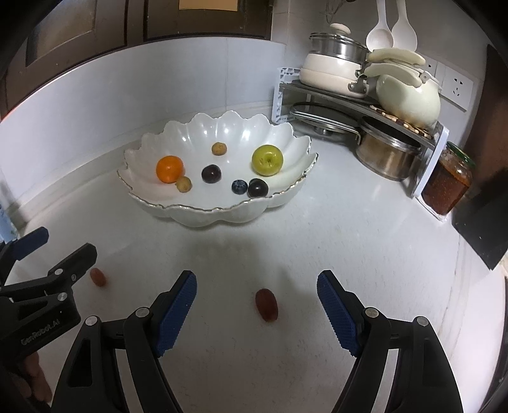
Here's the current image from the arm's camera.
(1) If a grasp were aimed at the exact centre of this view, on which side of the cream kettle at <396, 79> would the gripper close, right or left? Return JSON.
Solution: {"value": "left"}
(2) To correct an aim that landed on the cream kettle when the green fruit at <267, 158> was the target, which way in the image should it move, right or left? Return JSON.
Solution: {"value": "left"}
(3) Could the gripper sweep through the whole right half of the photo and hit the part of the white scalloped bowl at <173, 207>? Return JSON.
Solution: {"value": "no"}
